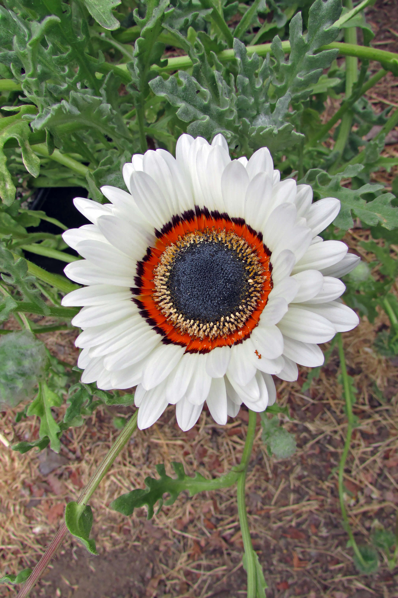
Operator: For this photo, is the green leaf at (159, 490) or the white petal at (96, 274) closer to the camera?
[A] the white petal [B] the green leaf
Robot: [A] the white petal
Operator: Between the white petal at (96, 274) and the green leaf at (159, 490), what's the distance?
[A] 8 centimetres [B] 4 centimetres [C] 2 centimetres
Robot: [A] 8 centimetres
